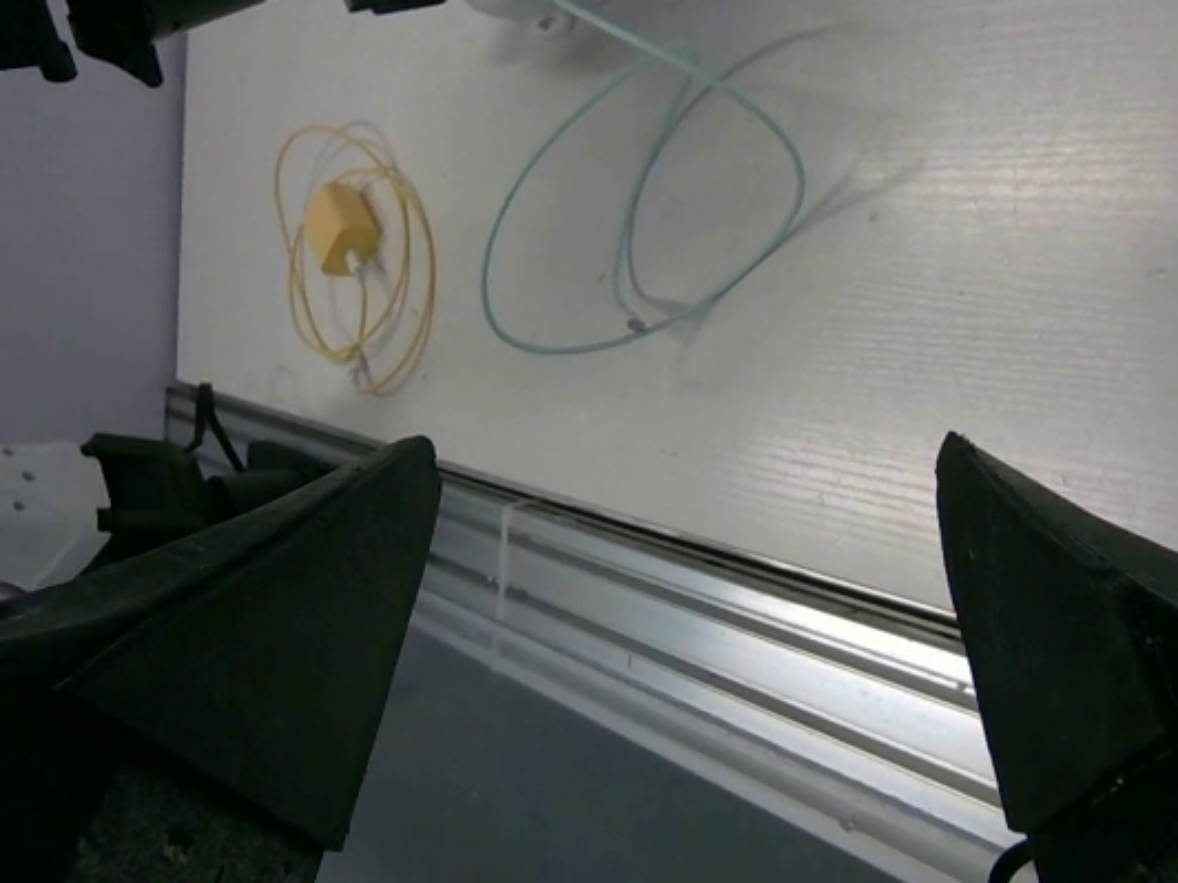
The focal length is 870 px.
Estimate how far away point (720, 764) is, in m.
0.37
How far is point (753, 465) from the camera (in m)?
0.36
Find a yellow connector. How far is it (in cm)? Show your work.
Location: (337, 224)
Edges: (320, 188), (354, 256)
Apparent size = sqrt((354 - 320)**2 + (256 - 188)**2) = 76 px
Actual size ~ 4.9 cm
Depth = focal length * actual size / apparent size = 870 * 4.9 / 76 = 56.1 cm
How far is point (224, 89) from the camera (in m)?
0.71
